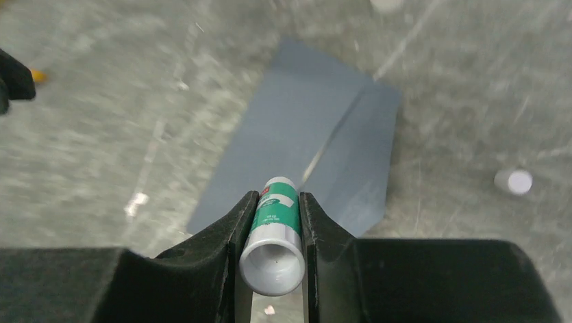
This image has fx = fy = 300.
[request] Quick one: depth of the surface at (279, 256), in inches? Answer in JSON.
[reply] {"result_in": 3.7}
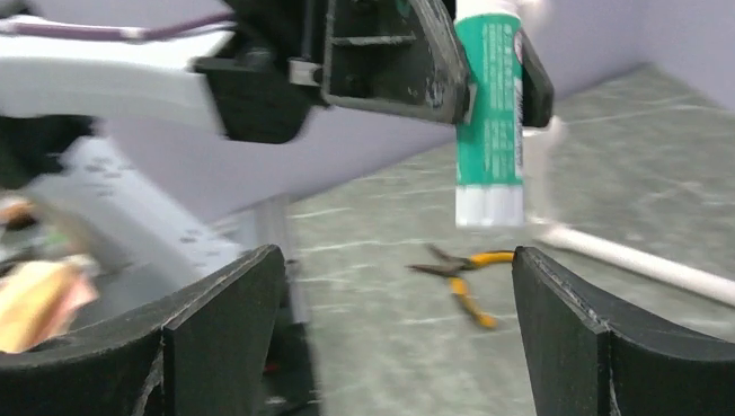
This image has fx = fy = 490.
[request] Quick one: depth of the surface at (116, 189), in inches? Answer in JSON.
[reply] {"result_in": 18.1}
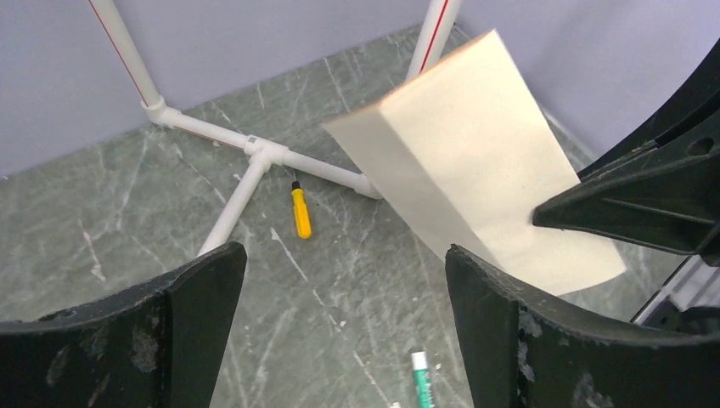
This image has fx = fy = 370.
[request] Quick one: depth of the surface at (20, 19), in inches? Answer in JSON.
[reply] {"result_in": 16.3}
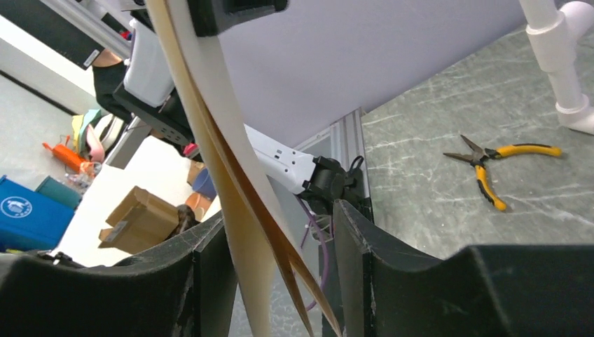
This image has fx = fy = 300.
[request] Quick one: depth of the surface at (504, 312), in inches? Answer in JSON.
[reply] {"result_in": 1.2}
